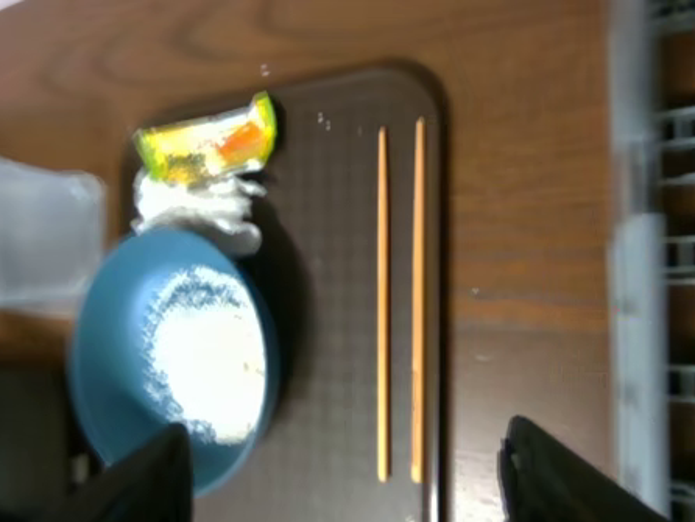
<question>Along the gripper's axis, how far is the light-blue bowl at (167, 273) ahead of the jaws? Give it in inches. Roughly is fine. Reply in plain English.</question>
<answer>To be level with the light-blue bowl, the gripper must still advance 13 inches.</answer>
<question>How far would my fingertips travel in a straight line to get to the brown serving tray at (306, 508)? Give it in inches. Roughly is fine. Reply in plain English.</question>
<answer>Measured from the fingertips, the brown serving tray is 12 inches away.</answer>
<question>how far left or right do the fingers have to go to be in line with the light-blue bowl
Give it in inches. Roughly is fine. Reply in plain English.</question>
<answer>Lining my fingers up with the light-blue bowl takes a sideways move of 6 inches to the left.</answer>
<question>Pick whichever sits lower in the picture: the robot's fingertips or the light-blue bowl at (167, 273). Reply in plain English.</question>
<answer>The robot's fingertips are lower in the picture.</answer>
